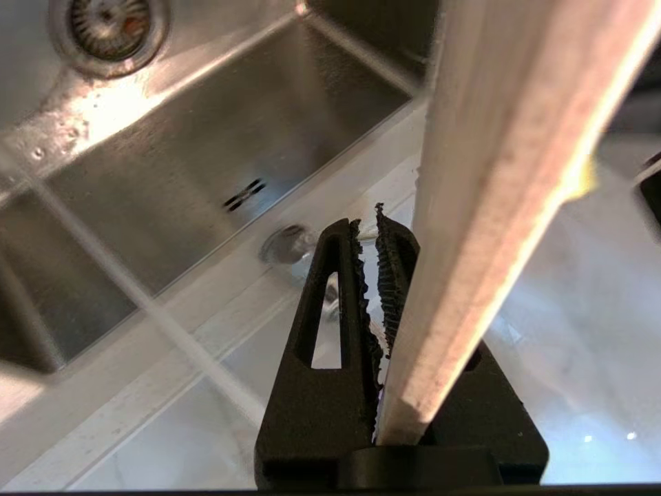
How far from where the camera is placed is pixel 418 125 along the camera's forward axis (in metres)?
0.56

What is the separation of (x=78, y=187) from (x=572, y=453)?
601 millimetres

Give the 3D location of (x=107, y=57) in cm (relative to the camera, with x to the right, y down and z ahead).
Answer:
(-23.2, -19.7, 45.0)

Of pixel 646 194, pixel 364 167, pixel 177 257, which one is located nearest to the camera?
pixel 646 194

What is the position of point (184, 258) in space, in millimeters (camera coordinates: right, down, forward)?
(-151, 11, 452)

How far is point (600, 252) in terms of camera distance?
0.56 m

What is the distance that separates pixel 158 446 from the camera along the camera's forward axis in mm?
463

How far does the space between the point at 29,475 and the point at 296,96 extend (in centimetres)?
50.2

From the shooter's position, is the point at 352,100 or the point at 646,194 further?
the point at 352,100

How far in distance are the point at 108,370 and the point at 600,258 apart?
1.924 feet

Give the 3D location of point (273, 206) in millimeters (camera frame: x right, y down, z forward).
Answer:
(-63, -45, 479)

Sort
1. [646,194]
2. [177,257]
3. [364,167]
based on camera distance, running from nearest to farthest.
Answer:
1. [646,194]
2. [177,257]
3. [364,167]

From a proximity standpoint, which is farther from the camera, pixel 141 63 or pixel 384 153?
pixel 384 153

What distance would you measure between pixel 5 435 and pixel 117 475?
11.9 centimetres

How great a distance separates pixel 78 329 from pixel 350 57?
1.451 feet

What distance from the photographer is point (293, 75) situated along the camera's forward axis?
547mm

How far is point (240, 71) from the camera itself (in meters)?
0.55

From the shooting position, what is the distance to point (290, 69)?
1.804 feet

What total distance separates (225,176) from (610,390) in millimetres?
488

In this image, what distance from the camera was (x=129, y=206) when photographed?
471 mm

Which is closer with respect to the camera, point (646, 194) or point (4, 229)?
point (646, 194)

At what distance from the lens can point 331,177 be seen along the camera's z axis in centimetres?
49.6

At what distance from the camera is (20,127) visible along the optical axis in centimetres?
43.3
